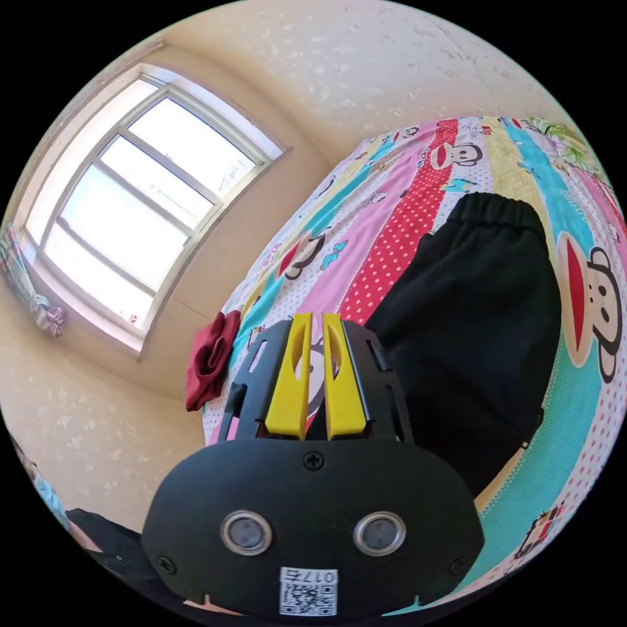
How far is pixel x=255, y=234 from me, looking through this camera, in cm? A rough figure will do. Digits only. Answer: 110
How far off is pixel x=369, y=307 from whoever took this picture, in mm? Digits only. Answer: 281
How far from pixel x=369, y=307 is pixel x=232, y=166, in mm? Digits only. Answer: 1580
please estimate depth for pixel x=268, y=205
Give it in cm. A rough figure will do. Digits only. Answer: 107
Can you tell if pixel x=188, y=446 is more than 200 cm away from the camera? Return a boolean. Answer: False
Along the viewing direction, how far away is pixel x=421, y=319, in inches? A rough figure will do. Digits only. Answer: 7
